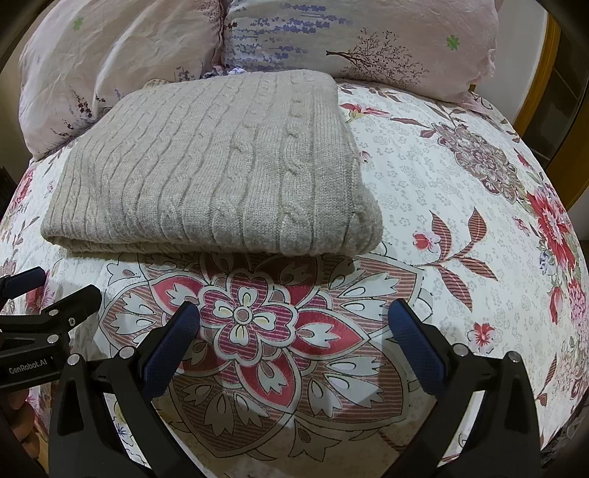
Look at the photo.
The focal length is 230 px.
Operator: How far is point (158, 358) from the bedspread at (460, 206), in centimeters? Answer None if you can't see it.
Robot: Just about 21.1 cm.
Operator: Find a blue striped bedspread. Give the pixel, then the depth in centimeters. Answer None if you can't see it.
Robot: None
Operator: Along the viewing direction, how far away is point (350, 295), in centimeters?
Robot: 11.1 cm or so.
